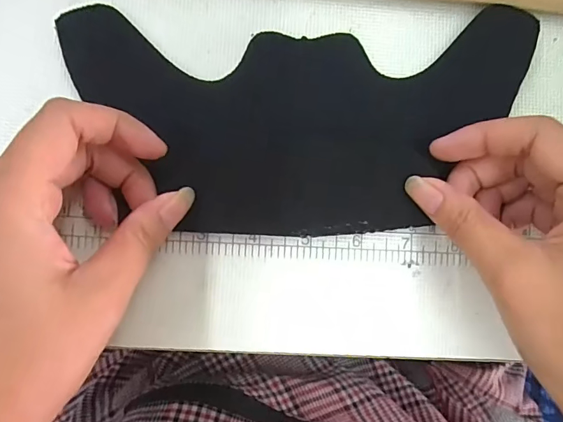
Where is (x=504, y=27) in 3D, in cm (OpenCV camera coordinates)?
(11.0, -9.1, 21.6)

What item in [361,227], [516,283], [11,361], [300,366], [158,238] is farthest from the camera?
[300,366]

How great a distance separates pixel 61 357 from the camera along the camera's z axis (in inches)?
5.84

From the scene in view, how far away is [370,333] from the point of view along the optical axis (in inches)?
8.36

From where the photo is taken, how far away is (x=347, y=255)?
0.708 feet

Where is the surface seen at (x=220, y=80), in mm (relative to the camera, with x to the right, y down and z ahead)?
(-30, -64, 214)

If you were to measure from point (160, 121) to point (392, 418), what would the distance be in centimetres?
24.4

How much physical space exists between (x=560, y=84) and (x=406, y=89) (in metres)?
0.087

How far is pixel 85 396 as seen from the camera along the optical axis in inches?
12.23

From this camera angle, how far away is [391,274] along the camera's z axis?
8.51 inches

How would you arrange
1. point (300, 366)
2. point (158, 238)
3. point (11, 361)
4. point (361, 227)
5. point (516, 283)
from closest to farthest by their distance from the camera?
point (11, 361) < point (516, 283) < point (158, 238) < point (361, 227) < point (300, 366)

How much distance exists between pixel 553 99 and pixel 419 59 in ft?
0.248

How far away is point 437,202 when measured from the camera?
196 millimetres

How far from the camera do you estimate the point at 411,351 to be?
21.2cm

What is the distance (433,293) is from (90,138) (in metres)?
0.172

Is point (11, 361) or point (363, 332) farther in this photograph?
point (363, 332)

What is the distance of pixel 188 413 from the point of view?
26.5 cm

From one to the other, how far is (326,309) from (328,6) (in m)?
0.155

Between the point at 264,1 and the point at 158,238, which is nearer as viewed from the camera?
the point at 158,238

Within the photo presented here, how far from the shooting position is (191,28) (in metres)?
0.220

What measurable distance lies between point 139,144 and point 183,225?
41 mm

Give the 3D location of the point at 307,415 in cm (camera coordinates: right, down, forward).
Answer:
(1.7, 13.7, 29.1)

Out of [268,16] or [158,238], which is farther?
[268,16]
